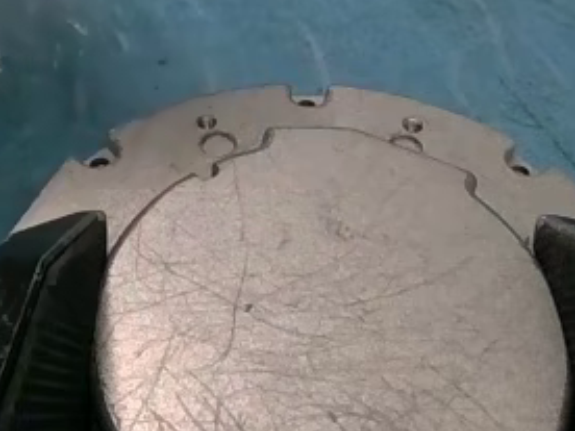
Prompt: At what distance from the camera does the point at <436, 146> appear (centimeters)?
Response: 12.2 centimeters.

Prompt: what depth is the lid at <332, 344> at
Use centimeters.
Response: 9.1 centimeters.

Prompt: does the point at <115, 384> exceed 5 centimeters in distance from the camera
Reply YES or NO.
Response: YES.

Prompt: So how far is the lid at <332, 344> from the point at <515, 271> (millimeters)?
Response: 25 millimeters.

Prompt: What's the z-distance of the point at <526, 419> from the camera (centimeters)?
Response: 8.8 centimeters.

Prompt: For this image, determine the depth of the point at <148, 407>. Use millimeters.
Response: 86 millimeters.

